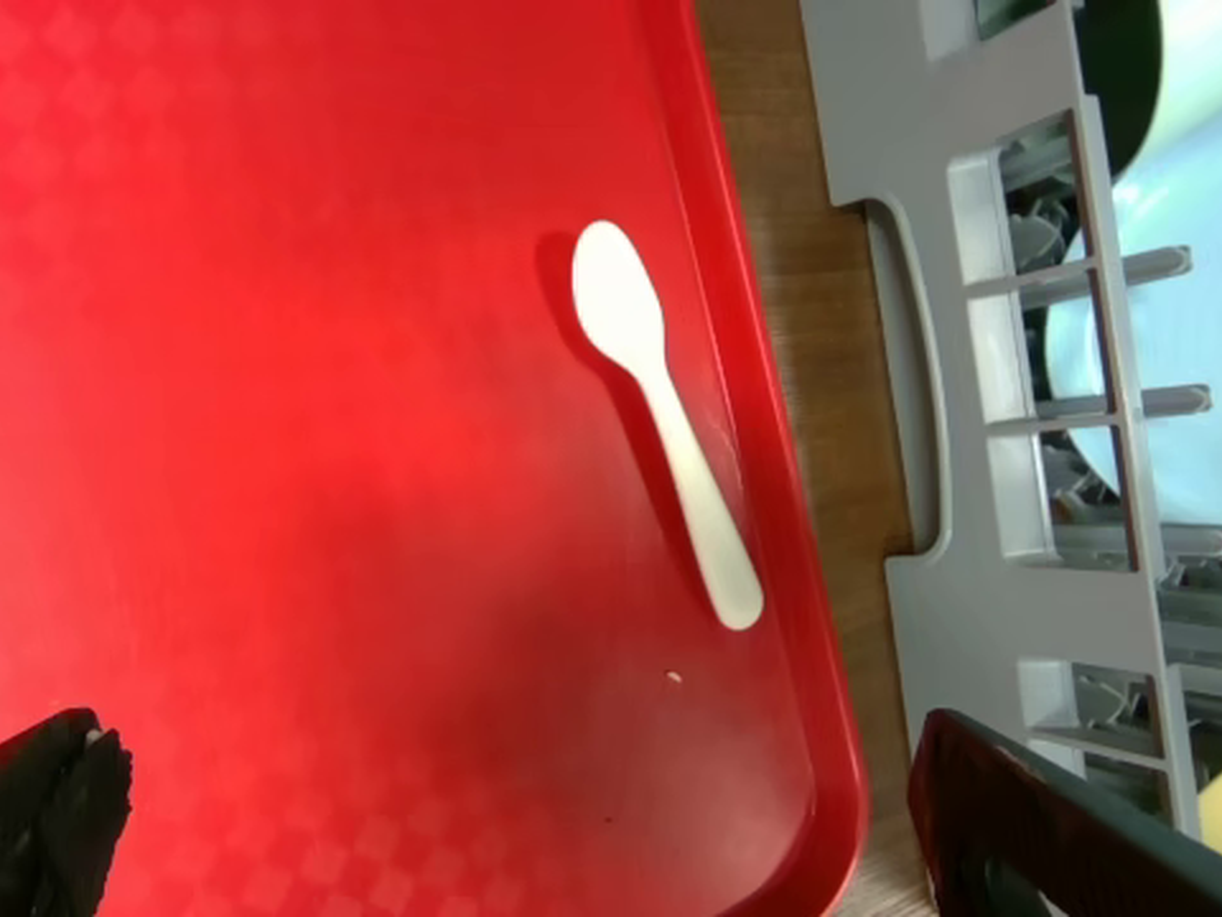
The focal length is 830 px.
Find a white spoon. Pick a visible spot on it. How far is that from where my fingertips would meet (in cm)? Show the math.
Where the fingertips would meet: at (508, 753), depth ≈ 9.5 cm
White spoon: at (614, 301), depth ≈ 29.5 cm
Forward = object depth − fingertip depth = 29.5 − 9.5 = 20.0 cm
Right of the fingertips ≈ 3.6 cm
Down from the fingertips ≈ -9.0 cm
Total distance = √(forward² + right² + down²) = √(20.0² + 3.6² + (-9.0)²) = 22.2 cm
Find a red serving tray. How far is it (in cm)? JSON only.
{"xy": [220, 459], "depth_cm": 24.8}
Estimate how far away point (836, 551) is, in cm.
34.3
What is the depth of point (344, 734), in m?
0.259
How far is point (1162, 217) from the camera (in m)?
0.330
